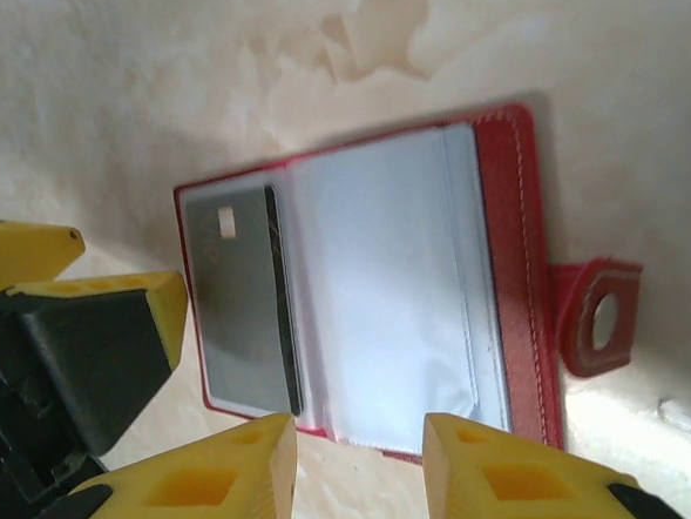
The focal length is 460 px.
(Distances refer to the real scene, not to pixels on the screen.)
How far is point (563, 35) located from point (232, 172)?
5.10 inches

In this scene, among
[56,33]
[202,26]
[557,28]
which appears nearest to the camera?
[557,28]

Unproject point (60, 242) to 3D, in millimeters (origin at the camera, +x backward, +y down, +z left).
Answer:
(-246, -9, 151)

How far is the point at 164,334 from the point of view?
17.0cm

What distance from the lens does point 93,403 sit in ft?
0.493

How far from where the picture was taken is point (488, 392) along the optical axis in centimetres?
12.4

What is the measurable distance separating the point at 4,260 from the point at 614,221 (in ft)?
0.848

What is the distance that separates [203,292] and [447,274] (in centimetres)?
11.5

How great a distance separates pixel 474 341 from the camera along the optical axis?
0.123m

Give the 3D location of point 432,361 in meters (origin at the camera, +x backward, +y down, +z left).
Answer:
(-0.132, 0.029, -0.025)

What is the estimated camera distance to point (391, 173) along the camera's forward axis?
132mm

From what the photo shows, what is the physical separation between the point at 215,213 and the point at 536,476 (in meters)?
0.149

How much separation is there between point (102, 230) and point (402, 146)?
0.218 m

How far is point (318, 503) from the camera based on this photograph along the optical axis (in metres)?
0.189

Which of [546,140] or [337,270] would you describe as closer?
[546,140]

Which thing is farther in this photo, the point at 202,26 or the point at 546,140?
the point at 202,26

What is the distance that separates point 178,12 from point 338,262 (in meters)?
0.136

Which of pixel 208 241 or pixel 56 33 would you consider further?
pixel 56 33

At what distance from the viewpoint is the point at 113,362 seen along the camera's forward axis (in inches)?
6.06

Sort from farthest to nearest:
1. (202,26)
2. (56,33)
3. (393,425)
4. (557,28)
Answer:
(56,33), (202,26), (393,425), (557,28)

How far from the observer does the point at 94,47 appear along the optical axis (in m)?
0.249

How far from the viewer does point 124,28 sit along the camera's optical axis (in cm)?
22.8

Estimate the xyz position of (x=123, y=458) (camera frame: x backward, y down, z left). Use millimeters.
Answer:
(-309, 133, 148)
